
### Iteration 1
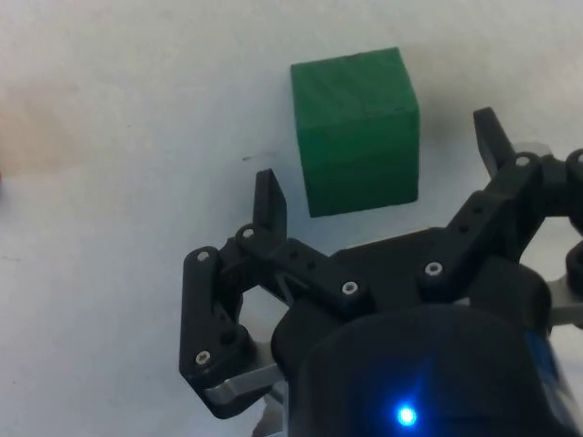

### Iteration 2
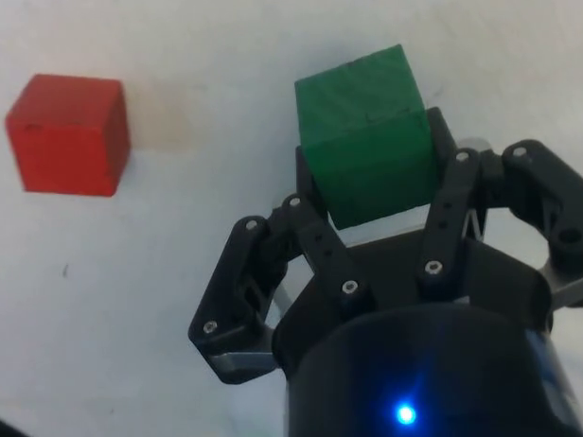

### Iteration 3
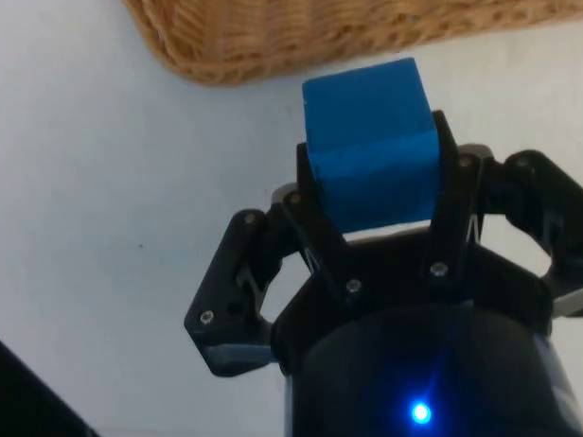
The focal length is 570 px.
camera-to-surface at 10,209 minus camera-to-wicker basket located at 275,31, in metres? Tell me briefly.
Just about 0.130 m.
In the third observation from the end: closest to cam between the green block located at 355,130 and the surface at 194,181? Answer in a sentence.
The green block located at 355,130 is the nearer one.
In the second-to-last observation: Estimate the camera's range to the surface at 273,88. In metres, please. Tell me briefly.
0.334 m.
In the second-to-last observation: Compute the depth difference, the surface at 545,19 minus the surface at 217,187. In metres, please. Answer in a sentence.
I'd say -0.080 m.
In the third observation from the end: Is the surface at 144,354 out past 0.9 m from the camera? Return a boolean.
False
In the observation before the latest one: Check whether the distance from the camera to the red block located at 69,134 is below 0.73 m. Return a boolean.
True
